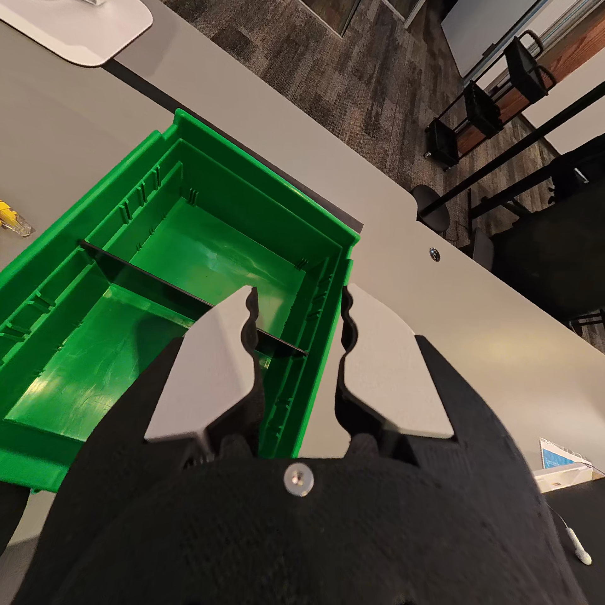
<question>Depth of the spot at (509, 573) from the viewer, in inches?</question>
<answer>Around 1.5in.</answer>
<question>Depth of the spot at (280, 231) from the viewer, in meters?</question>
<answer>Looks like 0.310m.</answer>
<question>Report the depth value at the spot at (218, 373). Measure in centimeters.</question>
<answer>That's 7.8cm.</answer>
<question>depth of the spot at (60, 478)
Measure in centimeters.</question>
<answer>The spot at (60, 478) sits about 16.3cm away.</answer>
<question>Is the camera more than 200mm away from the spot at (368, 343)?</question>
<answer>No</answer>
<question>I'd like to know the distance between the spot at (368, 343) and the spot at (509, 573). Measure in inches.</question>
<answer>2.3in</answer>
